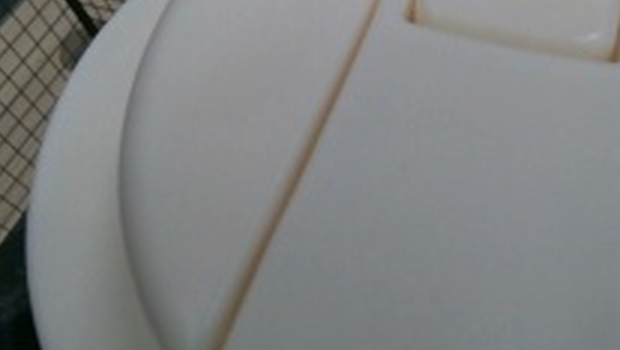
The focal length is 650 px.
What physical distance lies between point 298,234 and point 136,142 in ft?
0.066

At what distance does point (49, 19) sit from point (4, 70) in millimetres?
52

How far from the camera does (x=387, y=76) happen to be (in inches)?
2.56

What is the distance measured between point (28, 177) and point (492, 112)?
43.5 centimetres

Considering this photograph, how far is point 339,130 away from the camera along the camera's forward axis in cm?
6.3

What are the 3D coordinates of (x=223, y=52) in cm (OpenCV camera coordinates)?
(-0.9, -1.3, 7.0)

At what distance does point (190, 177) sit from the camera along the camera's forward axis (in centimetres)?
6.5

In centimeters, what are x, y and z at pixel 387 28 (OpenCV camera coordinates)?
(0.8, -1.5, 6.8)

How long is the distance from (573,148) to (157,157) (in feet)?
0.132

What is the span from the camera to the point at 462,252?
5.6 cm

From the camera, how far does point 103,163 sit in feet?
0.258

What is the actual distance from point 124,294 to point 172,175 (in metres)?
0.015

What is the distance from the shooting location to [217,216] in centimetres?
6.2

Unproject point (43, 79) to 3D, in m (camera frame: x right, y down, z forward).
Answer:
(-0.187, -0.069, 0.490)

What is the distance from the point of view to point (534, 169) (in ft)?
0.191

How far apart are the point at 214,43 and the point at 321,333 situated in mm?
34

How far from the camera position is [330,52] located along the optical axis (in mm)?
68

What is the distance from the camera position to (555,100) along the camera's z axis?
0.061m
